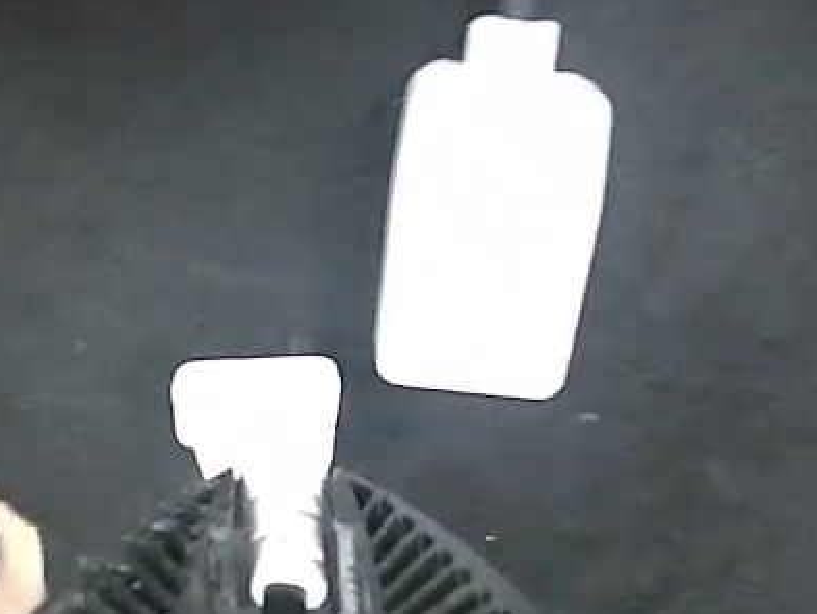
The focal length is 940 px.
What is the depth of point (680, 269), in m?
0.16
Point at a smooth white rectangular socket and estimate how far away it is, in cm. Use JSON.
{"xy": [493, 238], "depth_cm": 14.0}
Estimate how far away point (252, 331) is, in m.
0.17
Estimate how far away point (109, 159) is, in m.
0.15
